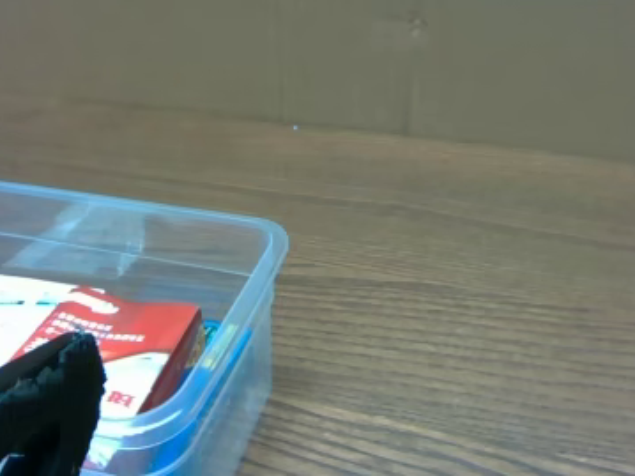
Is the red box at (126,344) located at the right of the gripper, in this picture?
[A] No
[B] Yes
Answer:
A
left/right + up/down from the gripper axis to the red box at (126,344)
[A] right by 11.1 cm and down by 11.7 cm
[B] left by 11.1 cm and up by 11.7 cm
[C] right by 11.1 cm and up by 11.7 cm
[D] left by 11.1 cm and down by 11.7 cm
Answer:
D
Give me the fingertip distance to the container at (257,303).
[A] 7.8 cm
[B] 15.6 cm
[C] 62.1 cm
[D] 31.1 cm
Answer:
B
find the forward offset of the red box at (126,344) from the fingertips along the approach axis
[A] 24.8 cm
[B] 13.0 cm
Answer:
B
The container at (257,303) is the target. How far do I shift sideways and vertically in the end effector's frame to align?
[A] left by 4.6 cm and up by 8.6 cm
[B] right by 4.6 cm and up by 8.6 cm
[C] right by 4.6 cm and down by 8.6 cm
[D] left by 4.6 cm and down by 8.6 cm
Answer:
D
